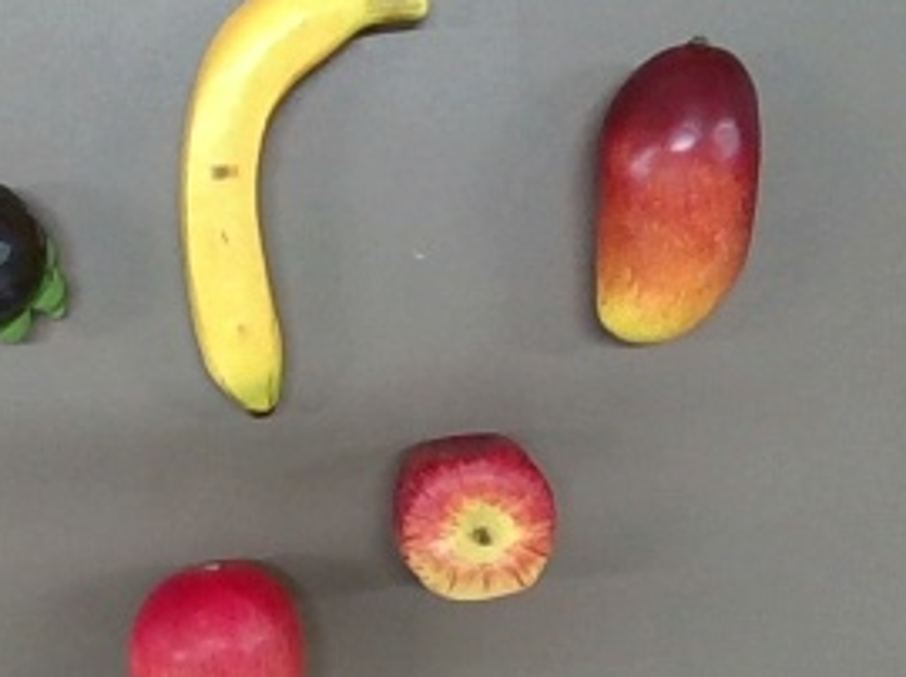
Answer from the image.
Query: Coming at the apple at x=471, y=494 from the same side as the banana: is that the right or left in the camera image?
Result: Left
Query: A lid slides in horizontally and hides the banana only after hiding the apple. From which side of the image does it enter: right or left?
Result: Right
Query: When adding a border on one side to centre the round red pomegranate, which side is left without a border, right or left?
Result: Right
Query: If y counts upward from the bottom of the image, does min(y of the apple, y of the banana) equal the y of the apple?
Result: Yes
